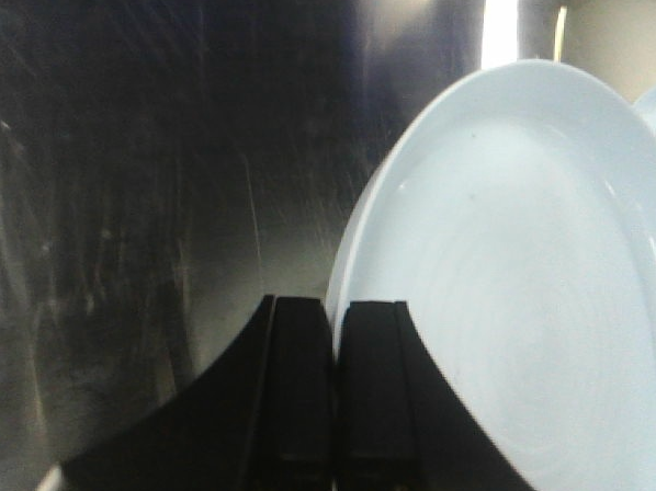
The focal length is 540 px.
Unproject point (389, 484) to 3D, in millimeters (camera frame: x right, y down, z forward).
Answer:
(8, 32, 74)

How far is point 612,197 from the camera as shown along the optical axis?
0.645ft

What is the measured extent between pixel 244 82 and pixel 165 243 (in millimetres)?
87

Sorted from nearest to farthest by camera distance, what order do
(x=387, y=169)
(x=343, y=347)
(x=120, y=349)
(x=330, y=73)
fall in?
(x=343, y=347)
(x=387, y=169)
(x=120, y=349)
(x=330, y=73)

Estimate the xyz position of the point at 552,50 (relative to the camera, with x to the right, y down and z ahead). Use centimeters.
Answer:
(14.7, -12.8, 35.4)

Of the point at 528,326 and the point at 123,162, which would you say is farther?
the point at 123,162

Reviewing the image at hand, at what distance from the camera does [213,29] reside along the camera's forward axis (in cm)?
25.2

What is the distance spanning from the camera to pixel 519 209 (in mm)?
173

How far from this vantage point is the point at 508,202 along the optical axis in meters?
0.17

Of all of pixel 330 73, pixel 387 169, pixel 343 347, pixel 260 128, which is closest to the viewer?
pixel 343 347

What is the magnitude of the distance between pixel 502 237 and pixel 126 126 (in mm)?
155

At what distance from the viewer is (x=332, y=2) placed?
0.935ft

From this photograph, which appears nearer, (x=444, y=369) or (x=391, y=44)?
(x=444, y=369)

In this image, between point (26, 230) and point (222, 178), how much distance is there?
77 millimetres

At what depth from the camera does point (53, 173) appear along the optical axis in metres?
0.21

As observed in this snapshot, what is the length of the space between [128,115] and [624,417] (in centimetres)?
22.0

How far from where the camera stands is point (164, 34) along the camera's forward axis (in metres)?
0.24

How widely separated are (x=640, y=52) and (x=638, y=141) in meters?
0.27

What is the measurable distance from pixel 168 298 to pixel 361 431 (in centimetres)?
15.0

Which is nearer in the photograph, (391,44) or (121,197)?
(121,197)

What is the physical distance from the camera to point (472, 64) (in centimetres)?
31.8

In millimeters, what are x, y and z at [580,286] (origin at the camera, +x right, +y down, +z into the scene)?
(86, 14, 189)

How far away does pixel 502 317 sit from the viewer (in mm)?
170
